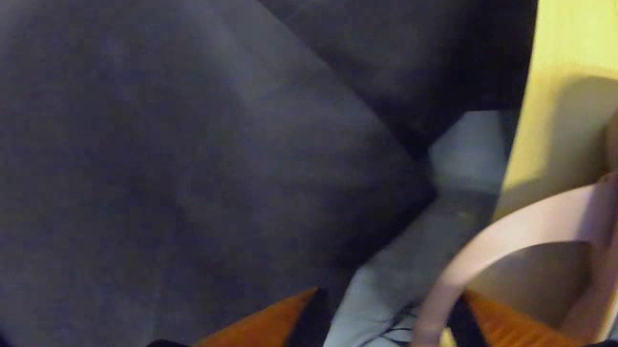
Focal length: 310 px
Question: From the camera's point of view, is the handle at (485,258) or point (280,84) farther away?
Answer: point (280,84)

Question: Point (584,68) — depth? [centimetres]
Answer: 13

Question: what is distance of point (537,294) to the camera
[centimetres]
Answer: 12

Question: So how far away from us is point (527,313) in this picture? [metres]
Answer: 0.12

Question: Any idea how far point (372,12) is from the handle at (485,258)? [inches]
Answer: 14

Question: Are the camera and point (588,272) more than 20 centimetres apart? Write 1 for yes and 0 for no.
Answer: 0

